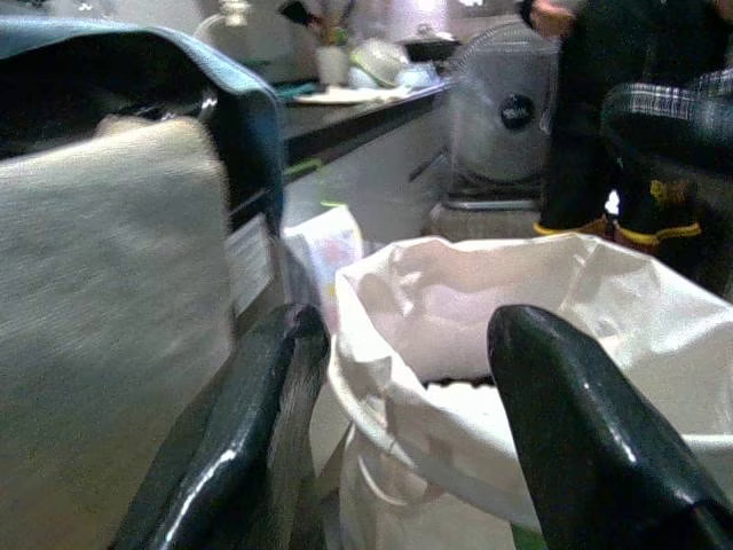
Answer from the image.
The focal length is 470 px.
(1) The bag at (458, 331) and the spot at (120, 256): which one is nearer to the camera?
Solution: The spot at (120, 256)
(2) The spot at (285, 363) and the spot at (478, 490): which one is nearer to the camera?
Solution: The spot at (285, 363)
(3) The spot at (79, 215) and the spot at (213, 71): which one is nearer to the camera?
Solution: The spot at (79, 215)
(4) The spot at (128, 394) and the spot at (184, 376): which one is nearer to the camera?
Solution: The spot at (128, 394)
